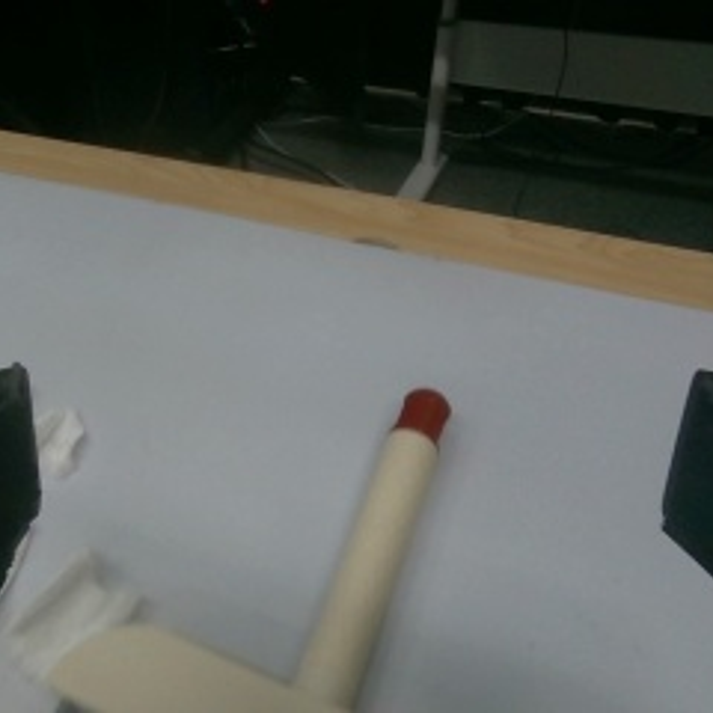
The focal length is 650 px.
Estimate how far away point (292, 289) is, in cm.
38.4
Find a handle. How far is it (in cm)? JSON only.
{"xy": [343, 637], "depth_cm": 22.0}
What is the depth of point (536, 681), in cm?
21.9
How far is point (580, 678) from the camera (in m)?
0.219
